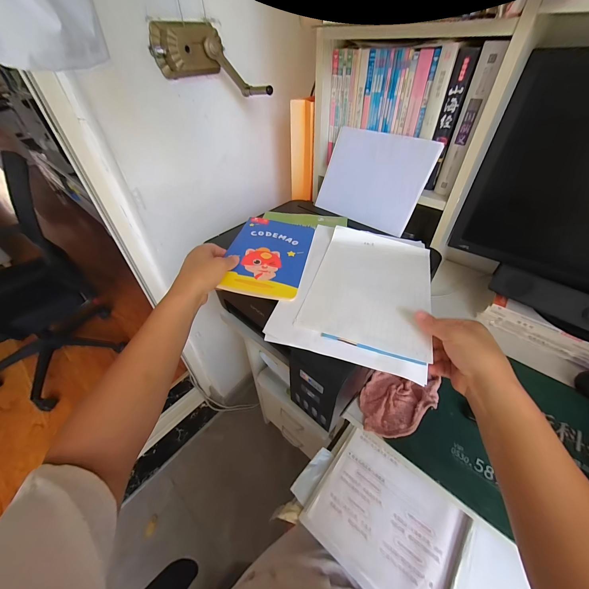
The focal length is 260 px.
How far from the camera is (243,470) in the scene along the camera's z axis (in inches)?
39.79

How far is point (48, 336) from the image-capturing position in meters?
1.30

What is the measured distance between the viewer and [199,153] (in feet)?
2.06

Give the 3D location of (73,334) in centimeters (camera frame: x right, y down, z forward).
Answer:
(-120.4, 22.0, 142.5)

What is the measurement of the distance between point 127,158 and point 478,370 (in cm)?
66.5

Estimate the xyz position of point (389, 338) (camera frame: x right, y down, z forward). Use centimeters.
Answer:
(12.6, 5.9, 34.6)

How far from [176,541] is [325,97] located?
1.36 m

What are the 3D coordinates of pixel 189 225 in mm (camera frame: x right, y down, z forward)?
(-275, -181, 683)

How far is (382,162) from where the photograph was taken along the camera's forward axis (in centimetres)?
53.3

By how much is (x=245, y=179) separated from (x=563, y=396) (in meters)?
0.88

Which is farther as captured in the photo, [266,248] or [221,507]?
[221,507]

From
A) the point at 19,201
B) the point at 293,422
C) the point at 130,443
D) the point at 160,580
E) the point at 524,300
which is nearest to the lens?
the point at 130,443

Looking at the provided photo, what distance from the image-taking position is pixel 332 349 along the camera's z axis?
0.33m

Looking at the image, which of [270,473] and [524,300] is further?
[270,473]

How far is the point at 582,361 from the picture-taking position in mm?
500

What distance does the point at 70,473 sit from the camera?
245mm

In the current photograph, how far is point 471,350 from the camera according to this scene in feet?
0.94

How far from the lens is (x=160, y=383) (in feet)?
1.09

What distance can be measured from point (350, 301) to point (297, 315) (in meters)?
0.08

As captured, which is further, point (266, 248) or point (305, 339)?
point (266, 248)

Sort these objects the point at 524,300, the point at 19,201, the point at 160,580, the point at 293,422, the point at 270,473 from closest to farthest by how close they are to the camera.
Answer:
1. the point at 160,580
2. the point at 524,300
3. the point at 293,422
4. the point at 270,473
5. the point at 19,201

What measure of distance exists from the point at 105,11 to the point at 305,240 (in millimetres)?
470

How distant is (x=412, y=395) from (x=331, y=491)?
228 millimetres
